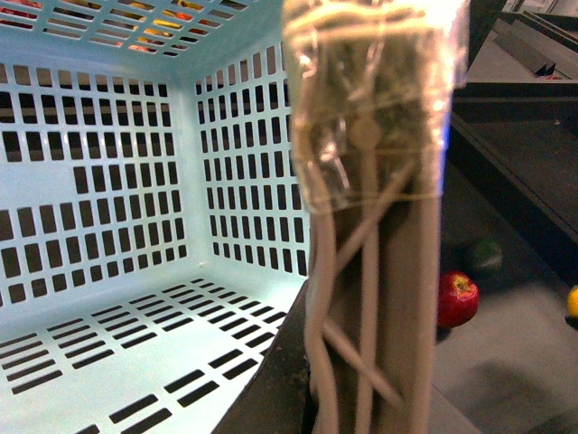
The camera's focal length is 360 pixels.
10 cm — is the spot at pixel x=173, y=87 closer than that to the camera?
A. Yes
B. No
B
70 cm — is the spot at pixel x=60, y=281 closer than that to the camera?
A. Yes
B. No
A
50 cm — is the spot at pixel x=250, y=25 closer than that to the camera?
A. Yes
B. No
A
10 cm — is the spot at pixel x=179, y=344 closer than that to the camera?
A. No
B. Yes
A
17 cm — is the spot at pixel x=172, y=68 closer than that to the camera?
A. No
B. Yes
A
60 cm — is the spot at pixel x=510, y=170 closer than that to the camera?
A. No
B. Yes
A
